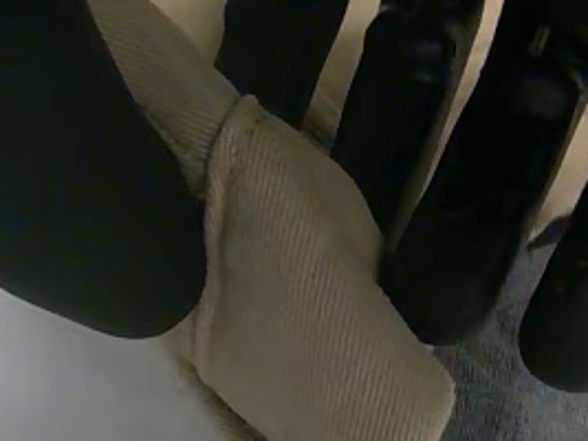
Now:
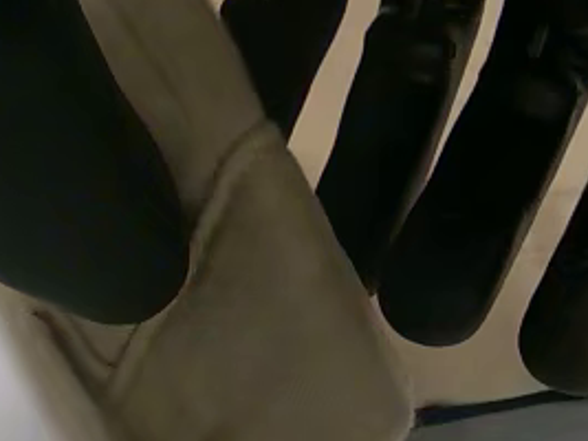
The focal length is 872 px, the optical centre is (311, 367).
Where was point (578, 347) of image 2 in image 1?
on the gripper
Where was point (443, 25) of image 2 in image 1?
on the gripper
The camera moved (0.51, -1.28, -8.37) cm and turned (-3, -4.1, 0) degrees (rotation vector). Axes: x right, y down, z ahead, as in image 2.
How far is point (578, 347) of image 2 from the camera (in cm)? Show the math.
Same point in image 1: it moves with the camera, so can't triangulate
Depth ≈ 11.5 cm
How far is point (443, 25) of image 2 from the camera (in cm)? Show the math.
Same point in image 1: it moves with the camera, so can't triangulate
Depth ≈ 13.8 cm
